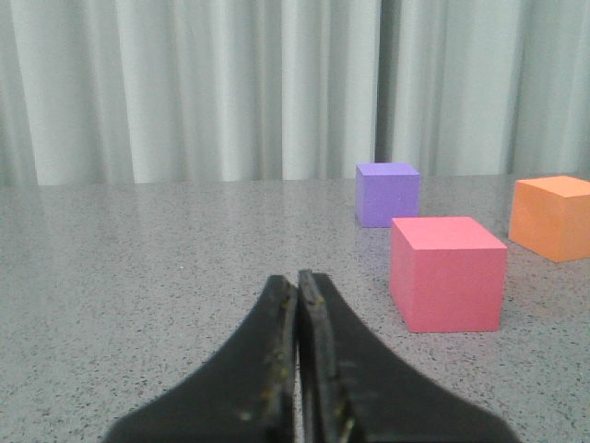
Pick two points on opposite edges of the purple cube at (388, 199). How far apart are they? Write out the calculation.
True size ≈ 7.4 cm
Edges: (388, 162), (388, 226)
Apparent size = 226 - 162 = 64 px
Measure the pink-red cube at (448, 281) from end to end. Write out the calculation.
True size ≈ 8.2 cm
Edges: (448, 217), (448, 331)
Apparent size = 331 - 217 = 114 px
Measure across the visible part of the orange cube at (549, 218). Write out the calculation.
True size ≈ 7.9 cm
Edges: (549, 177), (549, 258)
Apparent size = 258 - 177 = 81 px
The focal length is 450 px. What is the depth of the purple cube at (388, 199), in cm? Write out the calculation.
Depth = focal length × true size / apparent size = 450 × 7.4 / 64 = 52.0 cm
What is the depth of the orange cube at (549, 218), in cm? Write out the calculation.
Depth = focal length × true size / apparent size = 450 × 7.9 / 81 = 43.9 cm
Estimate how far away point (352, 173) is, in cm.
72.9
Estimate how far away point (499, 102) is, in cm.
71.0
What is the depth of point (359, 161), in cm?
71.9
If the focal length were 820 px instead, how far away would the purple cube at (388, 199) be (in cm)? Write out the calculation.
Depth = focal length × true size / apparent size = 820 × 7.4 / 64 = 94.8 cm
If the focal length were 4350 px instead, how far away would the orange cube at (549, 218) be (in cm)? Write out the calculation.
Depth = focal length × true size / apparent size = 4350 × 7.9 / 81 = 424.3 cm
